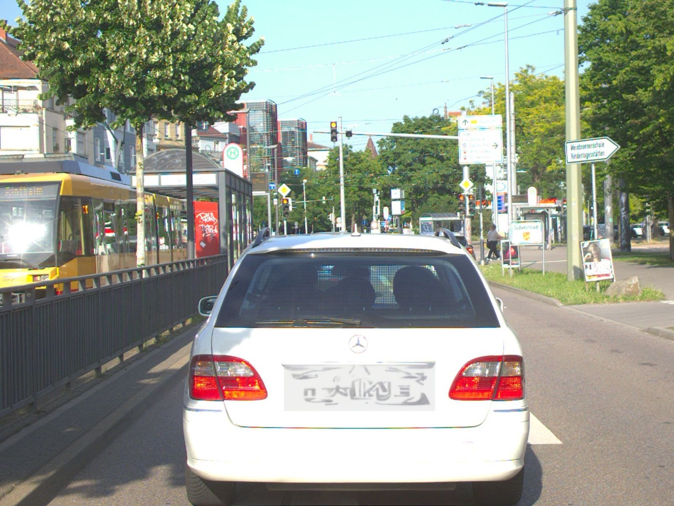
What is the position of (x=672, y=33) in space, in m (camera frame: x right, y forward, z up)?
(9.14, 39.21, 5.94)

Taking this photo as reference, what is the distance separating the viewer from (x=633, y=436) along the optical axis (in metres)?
10.5

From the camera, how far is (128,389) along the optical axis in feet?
41.8

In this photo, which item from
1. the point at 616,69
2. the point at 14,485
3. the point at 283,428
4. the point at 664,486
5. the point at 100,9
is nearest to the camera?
the point at 283,428

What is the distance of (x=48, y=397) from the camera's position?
10.8 metres

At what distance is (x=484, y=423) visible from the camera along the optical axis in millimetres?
6595

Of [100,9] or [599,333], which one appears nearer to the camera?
[100,9]

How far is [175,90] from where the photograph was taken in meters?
19.2

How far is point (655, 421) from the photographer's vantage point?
37.2ft

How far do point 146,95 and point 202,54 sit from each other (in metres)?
0.93

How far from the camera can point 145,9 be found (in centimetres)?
1914

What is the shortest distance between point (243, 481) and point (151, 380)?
724 centimetres

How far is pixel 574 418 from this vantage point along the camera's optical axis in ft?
37.9

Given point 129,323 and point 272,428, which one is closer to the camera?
point 272,428

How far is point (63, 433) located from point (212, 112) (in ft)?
34.1

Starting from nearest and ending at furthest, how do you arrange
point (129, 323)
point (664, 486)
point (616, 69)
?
point (664, 486) < point (129, 323) < point (616, 69)

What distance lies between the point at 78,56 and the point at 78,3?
27.5 inches

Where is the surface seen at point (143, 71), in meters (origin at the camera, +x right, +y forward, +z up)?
(-2.52, 18.88, 2.35)

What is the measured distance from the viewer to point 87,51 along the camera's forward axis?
19653mm

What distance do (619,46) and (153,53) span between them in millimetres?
35109

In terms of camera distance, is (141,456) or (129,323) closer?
(141,456)

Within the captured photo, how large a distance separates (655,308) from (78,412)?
17.7 m

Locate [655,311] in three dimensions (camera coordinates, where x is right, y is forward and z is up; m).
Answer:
(5.66, 25.61, -1.04)
